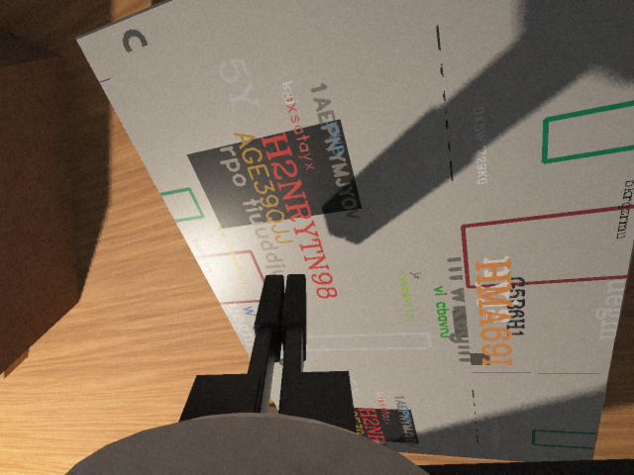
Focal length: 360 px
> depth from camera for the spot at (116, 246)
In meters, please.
0.215 meters
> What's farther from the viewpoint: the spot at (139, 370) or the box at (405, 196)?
The spot at (139, 370)
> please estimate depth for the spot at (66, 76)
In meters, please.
0.160 meters
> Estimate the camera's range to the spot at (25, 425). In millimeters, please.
413 millimeters
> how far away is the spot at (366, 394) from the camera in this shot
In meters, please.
0.181 meters
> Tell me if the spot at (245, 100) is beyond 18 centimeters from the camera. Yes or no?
No
